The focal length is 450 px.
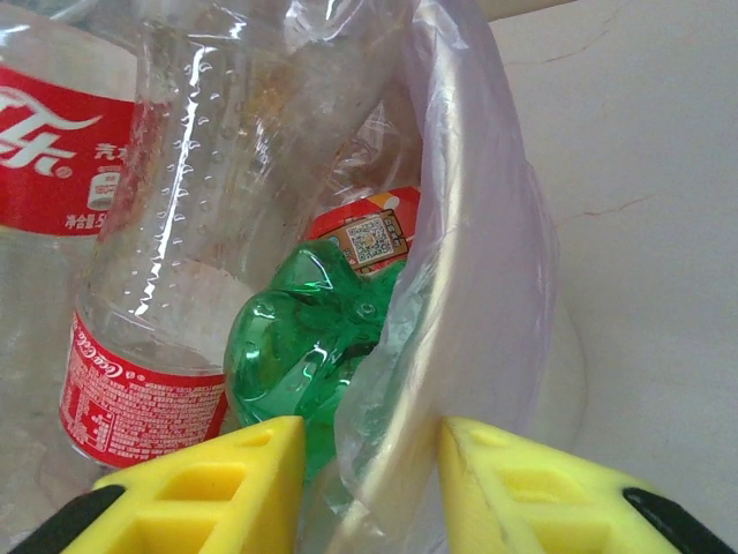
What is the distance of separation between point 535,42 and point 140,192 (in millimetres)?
446

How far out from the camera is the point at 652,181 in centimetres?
35.1

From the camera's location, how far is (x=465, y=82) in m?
0.10

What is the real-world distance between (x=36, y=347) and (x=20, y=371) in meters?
0.01

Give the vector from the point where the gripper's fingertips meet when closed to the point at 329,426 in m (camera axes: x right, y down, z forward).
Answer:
(-0.010, 0.001, 0.012)

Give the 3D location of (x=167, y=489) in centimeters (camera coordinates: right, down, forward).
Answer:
(-2.9, 3.1, 6.5)

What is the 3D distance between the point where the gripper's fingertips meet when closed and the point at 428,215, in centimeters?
4.9

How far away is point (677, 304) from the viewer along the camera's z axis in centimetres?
31.6

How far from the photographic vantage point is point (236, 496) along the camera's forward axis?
6.2 centimetres

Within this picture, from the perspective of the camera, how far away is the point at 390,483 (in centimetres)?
8.5

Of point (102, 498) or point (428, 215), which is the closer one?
point (102, 498)

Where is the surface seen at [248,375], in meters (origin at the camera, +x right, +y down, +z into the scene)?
(-0.030, 0.025, 0.113)

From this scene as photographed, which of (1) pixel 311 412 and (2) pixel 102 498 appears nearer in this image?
(2) pixel 102 498

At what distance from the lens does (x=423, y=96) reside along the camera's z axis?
0.354 ft

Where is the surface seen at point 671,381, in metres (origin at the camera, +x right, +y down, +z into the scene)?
(0.206, 0.071, 0.303)

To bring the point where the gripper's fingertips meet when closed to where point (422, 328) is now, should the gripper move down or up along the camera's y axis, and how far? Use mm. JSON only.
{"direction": "up", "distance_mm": 24}

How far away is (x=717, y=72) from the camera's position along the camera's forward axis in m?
0.35

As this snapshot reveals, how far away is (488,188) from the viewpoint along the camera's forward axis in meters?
0.10

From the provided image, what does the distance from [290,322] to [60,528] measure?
6.7cm

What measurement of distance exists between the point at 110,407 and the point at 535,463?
0.402 ft

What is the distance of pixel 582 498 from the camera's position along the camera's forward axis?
6.3cm

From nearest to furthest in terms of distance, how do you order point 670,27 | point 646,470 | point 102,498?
point 102,498, point 646,470, point 670,27

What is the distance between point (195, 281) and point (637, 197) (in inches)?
13.67

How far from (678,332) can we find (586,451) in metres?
0.10

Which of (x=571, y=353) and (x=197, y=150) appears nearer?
(x=197, y=150)

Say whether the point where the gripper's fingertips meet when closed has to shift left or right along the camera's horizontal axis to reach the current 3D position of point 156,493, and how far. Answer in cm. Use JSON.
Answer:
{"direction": "left", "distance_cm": 3.1}

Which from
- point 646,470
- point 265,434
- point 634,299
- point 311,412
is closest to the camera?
point 265,434
